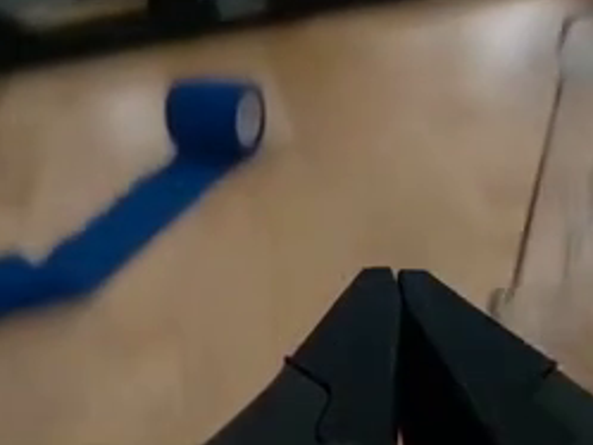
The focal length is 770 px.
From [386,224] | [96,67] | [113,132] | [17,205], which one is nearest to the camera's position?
[386,224]

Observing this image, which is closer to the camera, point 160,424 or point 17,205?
point 160,424

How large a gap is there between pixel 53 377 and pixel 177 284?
76 millimetres

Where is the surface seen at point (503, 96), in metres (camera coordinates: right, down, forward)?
(0.144, -0.088, 0.529)

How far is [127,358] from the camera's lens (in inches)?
14.18

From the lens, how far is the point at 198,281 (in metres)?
0.401

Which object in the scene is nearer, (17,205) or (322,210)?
(322,210)

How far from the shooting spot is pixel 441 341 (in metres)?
0.081

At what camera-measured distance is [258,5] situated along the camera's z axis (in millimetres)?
695

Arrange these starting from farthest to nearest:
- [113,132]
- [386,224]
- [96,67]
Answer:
1. [96,67]
2. [113,132]
3. [386,224]

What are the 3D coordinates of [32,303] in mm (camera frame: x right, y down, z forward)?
(-135, 41, 404)

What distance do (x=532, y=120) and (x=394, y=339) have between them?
0.444 m

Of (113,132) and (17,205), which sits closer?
(17,205)

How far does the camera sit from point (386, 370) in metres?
0.074

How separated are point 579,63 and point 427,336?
20.75 inches

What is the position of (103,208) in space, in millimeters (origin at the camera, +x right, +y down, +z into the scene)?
(-117, -9, 475)

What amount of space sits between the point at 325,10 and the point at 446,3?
0.370 ft

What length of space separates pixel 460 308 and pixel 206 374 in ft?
0.874

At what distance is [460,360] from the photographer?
0.250ft

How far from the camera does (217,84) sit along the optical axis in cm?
48.9

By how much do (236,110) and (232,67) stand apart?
0.164 meters

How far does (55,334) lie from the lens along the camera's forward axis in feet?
1.253

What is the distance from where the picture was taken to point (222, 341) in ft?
1.183
